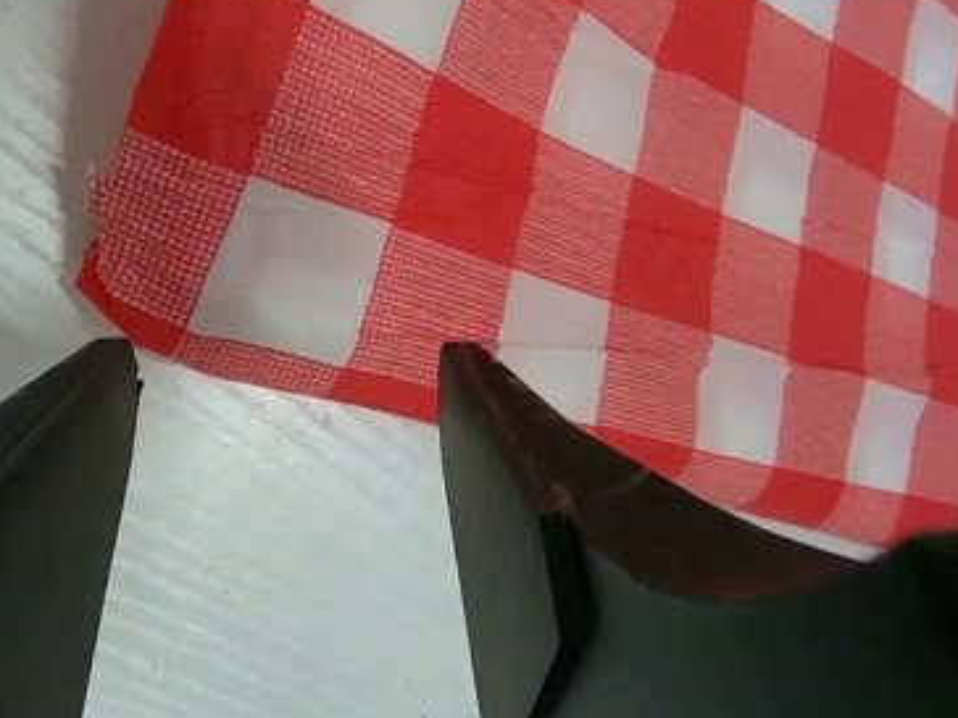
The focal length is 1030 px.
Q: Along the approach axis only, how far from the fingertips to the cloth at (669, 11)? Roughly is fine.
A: 10cm
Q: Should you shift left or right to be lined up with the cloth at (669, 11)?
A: right
